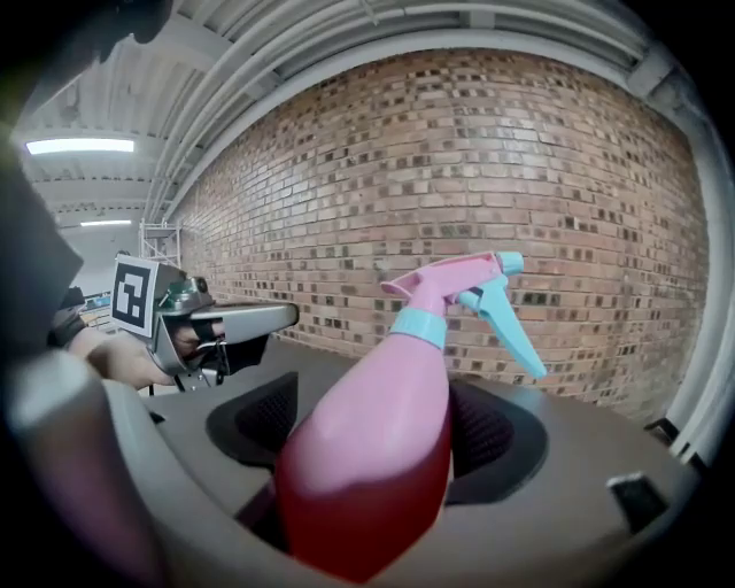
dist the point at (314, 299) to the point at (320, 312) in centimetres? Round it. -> About 8 cm.
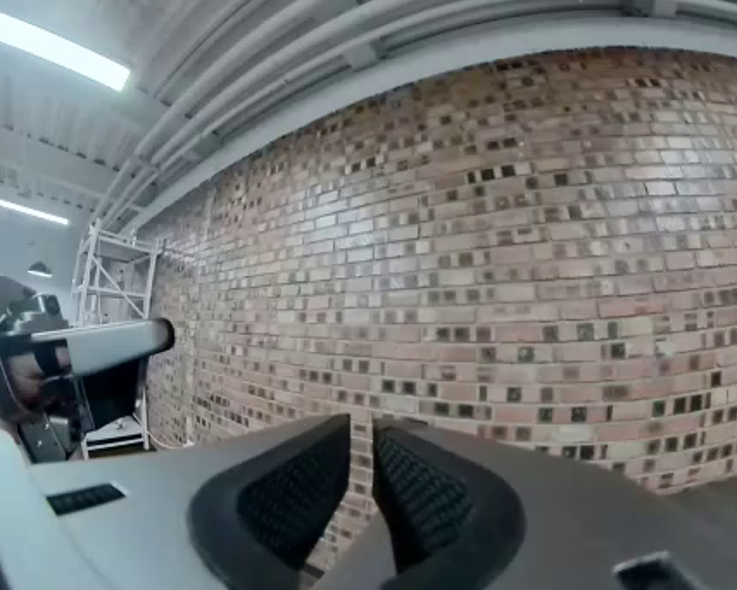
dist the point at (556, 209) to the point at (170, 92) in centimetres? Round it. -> About 270 cm.
